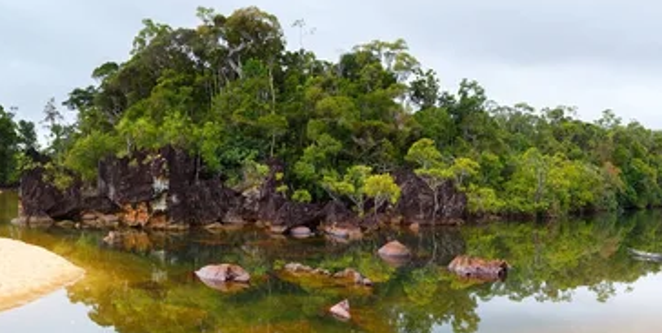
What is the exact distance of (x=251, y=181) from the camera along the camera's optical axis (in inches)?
1561

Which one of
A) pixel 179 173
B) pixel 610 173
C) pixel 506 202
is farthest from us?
pixel 610 173

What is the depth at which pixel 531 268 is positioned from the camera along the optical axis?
2337 centimetres

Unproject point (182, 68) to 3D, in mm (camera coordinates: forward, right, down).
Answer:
(55358, -13538, -8908)

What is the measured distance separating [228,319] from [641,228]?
38996 millimetres

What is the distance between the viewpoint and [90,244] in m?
28.0

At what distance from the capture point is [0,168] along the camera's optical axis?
3032 inches

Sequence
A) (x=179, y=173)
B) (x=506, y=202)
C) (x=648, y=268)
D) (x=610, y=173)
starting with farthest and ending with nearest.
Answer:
1. (x=610, y=173)
2. (x=506, y=202)
3. (x=179, y=173)
4. (x=648, y=268)

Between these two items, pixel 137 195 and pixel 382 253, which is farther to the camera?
pixel 137 195

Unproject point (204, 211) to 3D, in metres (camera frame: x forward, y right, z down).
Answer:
(38.70, -8.20, 2.96)

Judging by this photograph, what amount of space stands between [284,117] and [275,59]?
13409 millimetres

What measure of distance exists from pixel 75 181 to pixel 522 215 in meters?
35.7

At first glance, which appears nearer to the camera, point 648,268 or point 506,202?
point 648,268

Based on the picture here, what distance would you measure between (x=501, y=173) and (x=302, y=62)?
20645 mm

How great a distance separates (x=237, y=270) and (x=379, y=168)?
26.6 meters

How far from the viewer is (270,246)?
94.2 ft

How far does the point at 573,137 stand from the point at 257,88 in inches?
1553

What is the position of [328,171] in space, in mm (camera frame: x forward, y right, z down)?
(41602, -203, 401)

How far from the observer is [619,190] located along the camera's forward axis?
6282cm

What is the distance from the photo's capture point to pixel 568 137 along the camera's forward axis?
67.8 metres

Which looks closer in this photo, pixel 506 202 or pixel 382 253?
pixel 382 253

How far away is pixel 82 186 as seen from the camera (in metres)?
40.8

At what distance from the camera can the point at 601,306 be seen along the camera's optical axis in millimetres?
16166
